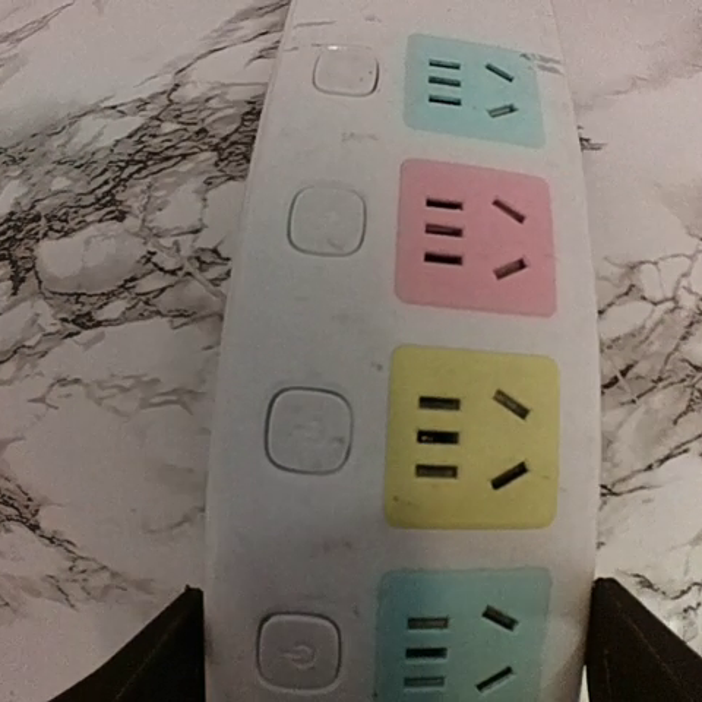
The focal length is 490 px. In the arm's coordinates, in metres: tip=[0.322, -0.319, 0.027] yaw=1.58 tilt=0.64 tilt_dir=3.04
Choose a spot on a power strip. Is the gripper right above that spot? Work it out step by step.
Power strip: pixel (402, 503)
Spot straight below the gripper: (398, 617)
Offset right in the image ≈ 0.000 m
Offset up in the image ≈ 0.025 m
Image right, in the arm's axes = (cos(yaw), sin(yaw)) = (cos(1.58), sin(1.58)) = (-0.009, 1.000)
Image up, in the arm's axes = (-sin(yaw), cos(yaw)) = (-1.000, -0.009)
Move = offset right · image right + offset up · image up = 0.000 · (-0.009, 1.000) + 0.025 · (-1.000, -0.009) = (-0.025, 0.000) m
Target = tip + move = (0.322, -0.319) + (-0.025, 0.000) = (0.297, -0.319) m
Length of the move = √((-0.025)² + 0.000²) = 0.025 m
Lined up (within 0.02 m)? 0.025 ≥ 0.02, so no
